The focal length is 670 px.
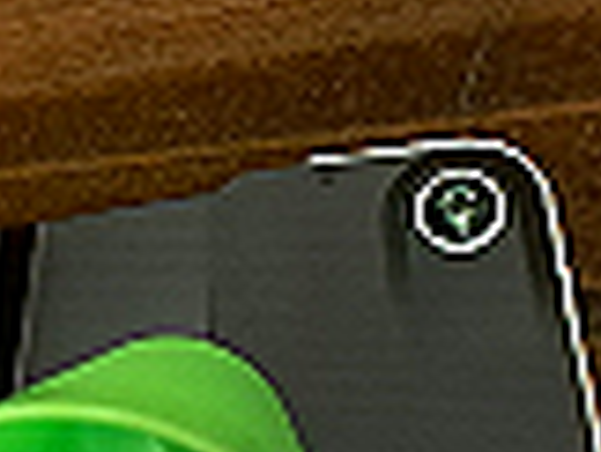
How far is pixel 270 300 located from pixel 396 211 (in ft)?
0.350

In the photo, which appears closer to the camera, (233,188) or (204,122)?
(233,188)

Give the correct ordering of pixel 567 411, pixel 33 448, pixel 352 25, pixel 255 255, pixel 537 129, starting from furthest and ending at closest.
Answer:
1. pixel 352 25
2. pixel 537 129
3. pixel 255 255
4. pixel 567 411
5. pixel 33 448

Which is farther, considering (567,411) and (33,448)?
(567,411)

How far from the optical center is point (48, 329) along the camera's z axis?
0.546 metres

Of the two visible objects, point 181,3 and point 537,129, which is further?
point 181,3

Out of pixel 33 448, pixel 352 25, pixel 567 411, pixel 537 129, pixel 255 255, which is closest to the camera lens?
pixel 33 448

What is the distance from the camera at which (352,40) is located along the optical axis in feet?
2.559

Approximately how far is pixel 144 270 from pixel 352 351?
7.60 inches

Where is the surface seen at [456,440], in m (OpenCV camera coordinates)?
(0.097, 0.136, 0.430)

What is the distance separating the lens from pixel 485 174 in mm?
448

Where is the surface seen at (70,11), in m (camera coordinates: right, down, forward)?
(-0.309, -0.290, 0.890)

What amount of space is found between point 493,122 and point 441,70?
0.265 feet

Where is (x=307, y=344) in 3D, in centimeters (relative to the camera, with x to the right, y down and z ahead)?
(0.4, 8.2, 45.9)

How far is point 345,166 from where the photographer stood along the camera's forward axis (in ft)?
1.615

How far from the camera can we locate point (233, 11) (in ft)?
2.712

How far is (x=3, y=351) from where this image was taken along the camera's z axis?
526 mm

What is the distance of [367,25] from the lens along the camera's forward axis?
30.69 inches

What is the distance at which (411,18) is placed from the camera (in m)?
0.768

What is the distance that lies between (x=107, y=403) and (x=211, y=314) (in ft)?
1.277

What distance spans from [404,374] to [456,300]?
0.059 m

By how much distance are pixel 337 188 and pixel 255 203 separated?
2.61 inches

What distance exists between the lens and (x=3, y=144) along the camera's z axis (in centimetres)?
87.3
